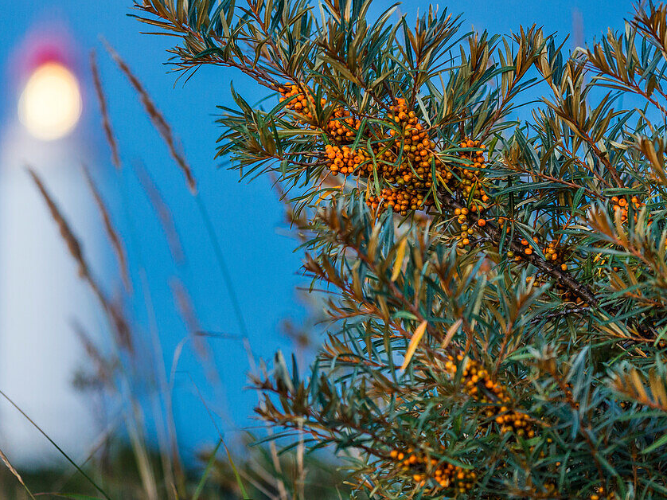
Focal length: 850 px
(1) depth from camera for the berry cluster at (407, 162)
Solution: Somewhere near 23.3 inches.
